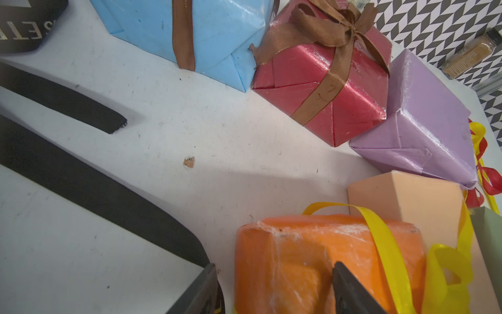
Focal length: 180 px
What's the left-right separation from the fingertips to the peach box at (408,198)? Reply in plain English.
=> To be in line with the peach box at (408,198), the fingertips should slide 14.6 cm right.
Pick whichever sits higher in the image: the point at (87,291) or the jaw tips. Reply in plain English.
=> In the image, the jaw tips appear higher than the point at (87,291).
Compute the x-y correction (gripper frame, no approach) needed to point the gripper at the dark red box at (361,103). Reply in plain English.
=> The sideways and vertical offset from the gripper's axis to the dark red box at (361,103) is 9.8 cm right and 6.0 cm up.
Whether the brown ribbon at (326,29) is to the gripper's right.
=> Yes.
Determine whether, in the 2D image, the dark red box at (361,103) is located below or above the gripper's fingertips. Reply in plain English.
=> The dark red box at (361,103) appears above the gripper's fingertips in the 2D image.
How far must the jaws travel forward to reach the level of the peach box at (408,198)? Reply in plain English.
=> To be level with the peach box at (408,198), the gripper must still advance 8.0 cm.
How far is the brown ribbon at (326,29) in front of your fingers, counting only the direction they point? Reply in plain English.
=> To be level with the brown ribbon at (326,29), the gripper must still advance 12.2 cm.
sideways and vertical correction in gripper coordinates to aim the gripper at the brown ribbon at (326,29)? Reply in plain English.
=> To center the brown ribbon at (326,29) on the tool axis, the gripper moves 5.6 cm right and 11.7 cm up.
